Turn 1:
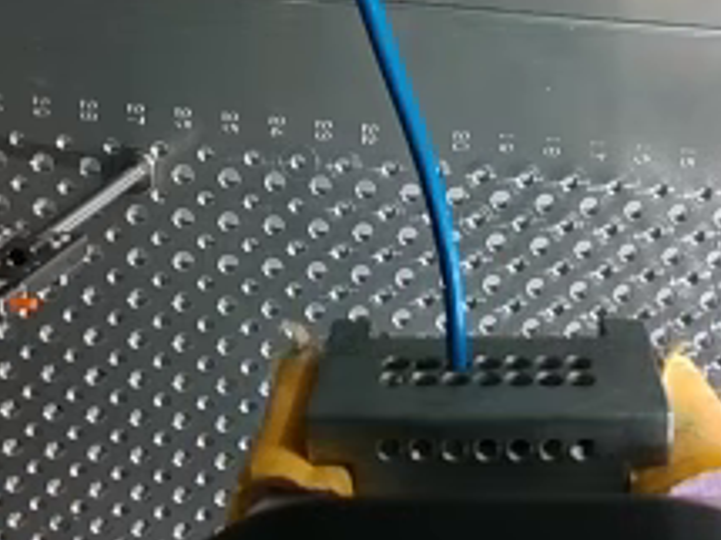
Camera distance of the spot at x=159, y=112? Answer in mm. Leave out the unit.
445

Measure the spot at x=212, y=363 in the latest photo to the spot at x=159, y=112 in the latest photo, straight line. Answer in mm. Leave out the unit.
120

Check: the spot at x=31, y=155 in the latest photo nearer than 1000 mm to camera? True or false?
True

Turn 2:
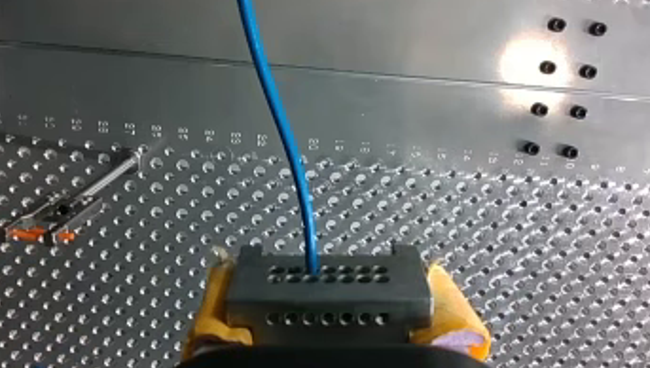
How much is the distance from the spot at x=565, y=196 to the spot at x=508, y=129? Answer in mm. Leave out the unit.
74

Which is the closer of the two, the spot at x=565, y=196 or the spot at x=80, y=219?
spot at x=80, y=219

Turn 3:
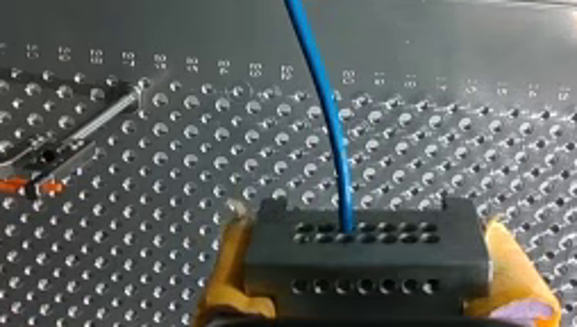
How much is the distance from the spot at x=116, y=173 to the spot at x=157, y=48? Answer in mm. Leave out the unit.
91

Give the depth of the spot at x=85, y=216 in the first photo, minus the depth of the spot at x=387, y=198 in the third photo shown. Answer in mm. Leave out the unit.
-75

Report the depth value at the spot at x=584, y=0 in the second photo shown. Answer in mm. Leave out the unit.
416

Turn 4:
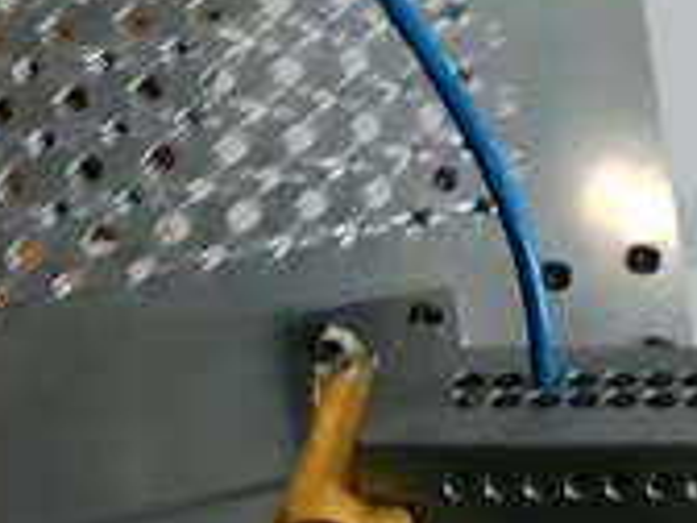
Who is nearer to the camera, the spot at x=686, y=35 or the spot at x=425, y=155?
spot at x=425, y=155

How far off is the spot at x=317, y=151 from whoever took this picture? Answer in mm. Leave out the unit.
378

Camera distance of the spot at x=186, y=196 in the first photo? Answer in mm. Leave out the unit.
456

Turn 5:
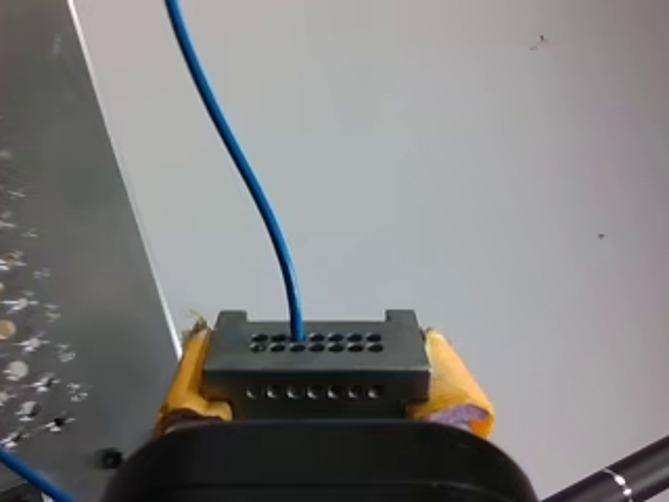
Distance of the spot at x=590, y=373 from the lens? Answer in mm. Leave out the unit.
1180

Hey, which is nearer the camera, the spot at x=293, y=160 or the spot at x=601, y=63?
spot at x=293, y=160

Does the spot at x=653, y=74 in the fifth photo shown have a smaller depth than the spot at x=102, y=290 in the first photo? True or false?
False

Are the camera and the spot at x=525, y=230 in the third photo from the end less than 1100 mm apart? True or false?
True

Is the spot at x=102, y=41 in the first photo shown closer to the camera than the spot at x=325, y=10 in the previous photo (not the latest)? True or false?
False

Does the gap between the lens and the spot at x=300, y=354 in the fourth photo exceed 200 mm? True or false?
True

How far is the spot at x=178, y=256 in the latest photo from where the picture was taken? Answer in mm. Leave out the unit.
888

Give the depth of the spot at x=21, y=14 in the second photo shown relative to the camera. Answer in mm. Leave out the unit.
411

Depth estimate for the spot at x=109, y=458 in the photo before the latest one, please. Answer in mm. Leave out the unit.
378

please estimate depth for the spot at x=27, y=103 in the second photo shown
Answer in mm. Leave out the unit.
428

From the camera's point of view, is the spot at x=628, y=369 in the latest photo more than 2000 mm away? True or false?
False

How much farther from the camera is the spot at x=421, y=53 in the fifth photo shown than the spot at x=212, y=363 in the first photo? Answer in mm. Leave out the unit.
636

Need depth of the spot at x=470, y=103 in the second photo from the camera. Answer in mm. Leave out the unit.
434

